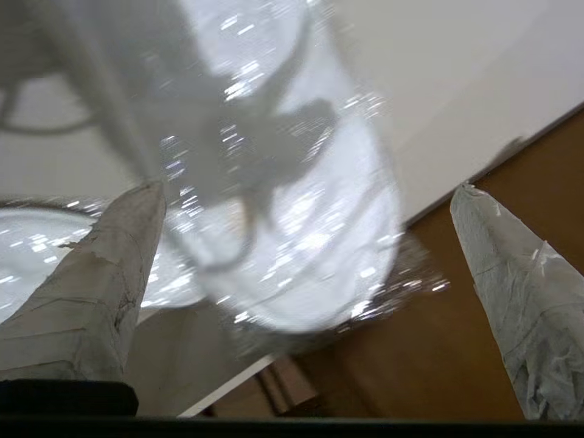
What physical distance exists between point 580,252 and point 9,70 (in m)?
0.432

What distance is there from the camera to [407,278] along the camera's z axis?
11.06 inches

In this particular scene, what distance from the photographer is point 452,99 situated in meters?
0.263

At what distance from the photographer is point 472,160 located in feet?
0.996

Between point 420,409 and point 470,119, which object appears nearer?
point 420,409

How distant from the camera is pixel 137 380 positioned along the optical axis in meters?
0.456

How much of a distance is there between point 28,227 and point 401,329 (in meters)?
0.333

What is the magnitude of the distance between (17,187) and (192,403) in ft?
0.884

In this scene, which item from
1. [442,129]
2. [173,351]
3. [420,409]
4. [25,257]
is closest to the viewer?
[420,409]

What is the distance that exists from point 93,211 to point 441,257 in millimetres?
314

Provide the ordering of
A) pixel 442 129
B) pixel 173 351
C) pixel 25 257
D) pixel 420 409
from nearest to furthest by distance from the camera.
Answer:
1. pixel 420 409
2. pixel 442 129
3. pixel 25 257
4. pixel 173 351

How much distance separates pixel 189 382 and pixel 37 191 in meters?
0.249

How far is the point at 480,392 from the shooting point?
0.212m

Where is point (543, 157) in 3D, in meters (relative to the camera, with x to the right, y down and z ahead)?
(0.201, -0.049, 0.319)

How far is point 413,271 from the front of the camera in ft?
0.931

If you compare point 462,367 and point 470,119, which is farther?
point 470,119

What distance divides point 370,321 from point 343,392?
5.1cm

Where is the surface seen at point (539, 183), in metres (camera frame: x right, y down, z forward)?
(0.187, -0.027, 0.302)

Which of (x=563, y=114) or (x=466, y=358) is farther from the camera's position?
(x=563, y=114)

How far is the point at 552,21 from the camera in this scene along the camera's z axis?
27.0 centimetres

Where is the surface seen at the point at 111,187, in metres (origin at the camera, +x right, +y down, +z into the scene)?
(-0.180, -0.031, 0.386)

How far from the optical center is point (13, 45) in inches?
11.65

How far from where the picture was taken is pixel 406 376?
231 millimetres
